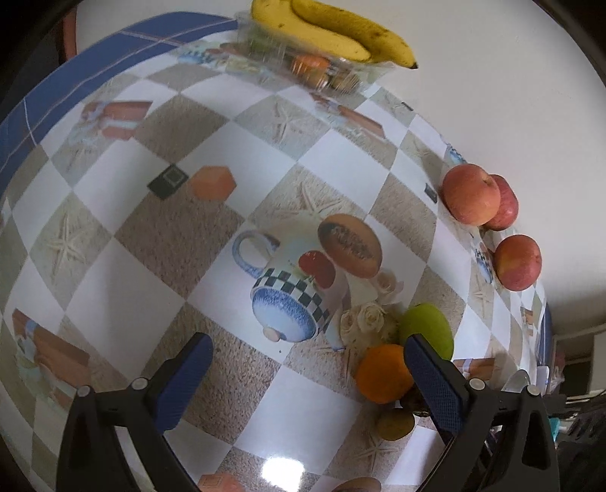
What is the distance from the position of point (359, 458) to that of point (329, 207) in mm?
185

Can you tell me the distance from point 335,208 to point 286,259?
53 millimetres

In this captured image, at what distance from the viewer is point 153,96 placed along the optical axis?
0.434 feet

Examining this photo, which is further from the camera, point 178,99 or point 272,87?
point 272,87

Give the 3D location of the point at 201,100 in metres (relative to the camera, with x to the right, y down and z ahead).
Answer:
(-0.090, -0.142, 0.147)

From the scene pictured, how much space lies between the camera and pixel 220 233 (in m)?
0.131

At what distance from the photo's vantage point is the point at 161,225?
119 mm

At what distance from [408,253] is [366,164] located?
8.5 cm

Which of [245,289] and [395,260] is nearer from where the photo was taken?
[245,289]

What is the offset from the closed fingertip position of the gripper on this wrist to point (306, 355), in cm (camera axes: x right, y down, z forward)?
(0.0, 1.9, 0.1)

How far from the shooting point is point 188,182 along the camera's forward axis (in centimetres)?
13.0

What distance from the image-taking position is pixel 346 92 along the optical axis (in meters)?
0.221

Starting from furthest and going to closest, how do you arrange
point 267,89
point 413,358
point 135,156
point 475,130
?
point 475,130
point 267,89
point 135,156
point 413,358

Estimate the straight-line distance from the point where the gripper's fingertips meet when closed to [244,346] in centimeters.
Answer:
3.7

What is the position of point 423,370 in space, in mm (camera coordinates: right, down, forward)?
(51, 46, 86)

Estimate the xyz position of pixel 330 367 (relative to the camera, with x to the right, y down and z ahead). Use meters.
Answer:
(0.015, 0.063, 0.135)

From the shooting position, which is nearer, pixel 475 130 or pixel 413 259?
pixel 413 259

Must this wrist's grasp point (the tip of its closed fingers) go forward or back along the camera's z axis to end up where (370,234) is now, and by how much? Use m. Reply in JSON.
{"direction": "forward", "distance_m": 0.035}

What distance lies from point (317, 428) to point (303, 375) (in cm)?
3.9

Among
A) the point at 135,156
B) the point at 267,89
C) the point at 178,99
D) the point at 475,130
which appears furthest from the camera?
the point at 475,130

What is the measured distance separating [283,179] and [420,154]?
19.0 centimetres

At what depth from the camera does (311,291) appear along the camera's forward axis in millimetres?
142

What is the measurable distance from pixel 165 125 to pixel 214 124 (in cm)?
4.1

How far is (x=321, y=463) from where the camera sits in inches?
4.45

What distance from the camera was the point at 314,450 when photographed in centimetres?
11.5

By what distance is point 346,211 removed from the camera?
0.164 m

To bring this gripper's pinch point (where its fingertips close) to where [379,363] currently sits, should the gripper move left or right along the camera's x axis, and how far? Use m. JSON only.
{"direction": "right", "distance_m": 0.041}
